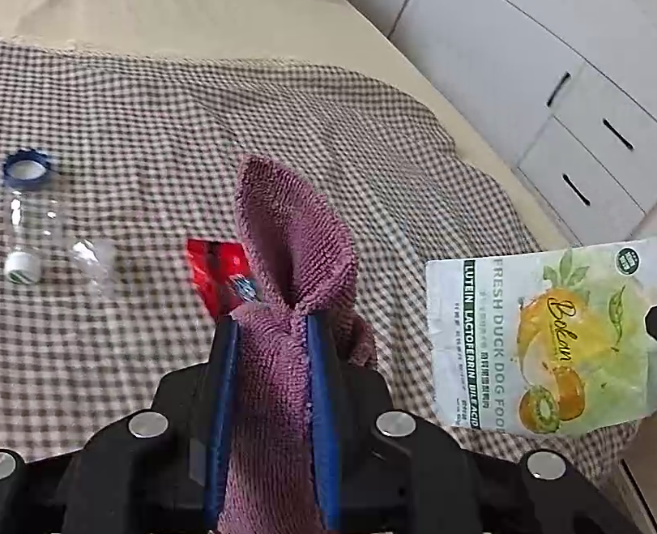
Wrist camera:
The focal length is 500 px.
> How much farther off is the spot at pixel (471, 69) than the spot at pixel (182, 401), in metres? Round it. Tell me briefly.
1.49 metres more distance.
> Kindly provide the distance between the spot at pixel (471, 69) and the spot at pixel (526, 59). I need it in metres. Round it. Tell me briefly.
Close to 0.23 metres.
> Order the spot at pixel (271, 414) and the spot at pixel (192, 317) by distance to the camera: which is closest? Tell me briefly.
Looks like the spot at pixel (271, 414).
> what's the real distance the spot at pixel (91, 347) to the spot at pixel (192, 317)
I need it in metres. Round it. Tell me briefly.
Roughly 0.10 metres in a straight line.
